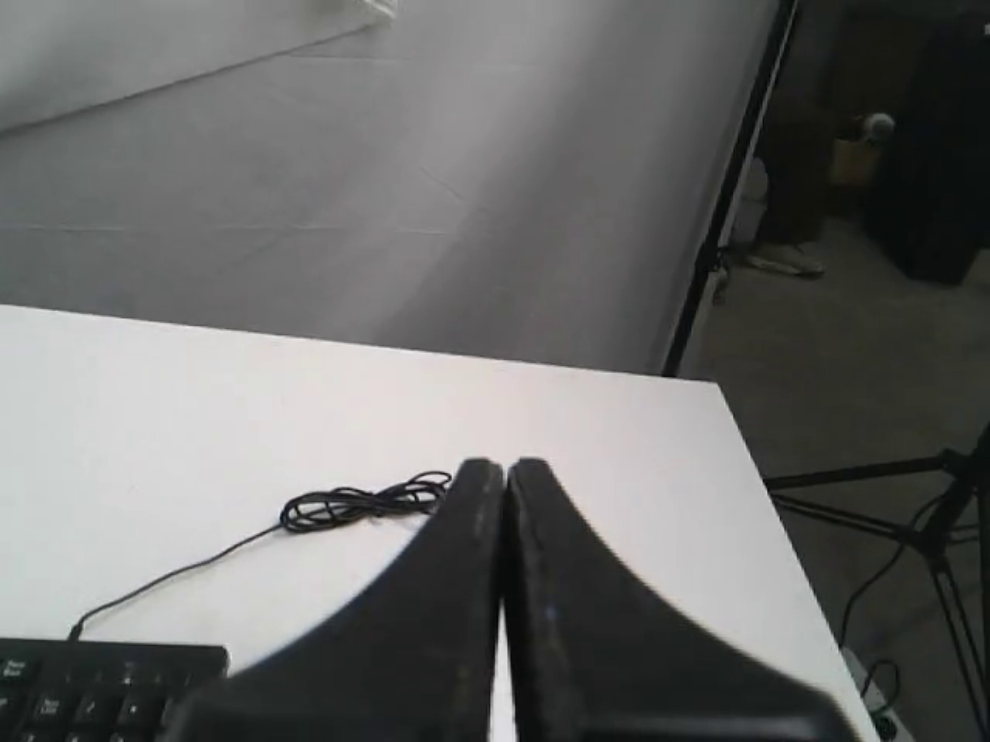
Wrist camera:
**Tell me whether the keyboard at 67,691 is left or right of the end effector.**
Left!

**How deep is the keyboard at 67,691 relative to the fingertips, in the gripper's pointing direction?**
That'd be 7.3 in.

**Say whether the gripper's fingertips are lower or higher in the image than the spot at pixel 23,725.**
The gripper's fingertips are higher in the image.

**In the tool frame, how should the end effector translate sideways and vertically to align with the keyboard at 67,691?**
Move the gripper 8.0 in to the left and 8.4 in down.

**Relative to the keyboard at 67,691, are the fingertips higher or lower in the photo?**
In the photo, the fingertips appear higher than the keyboard at 67,691.

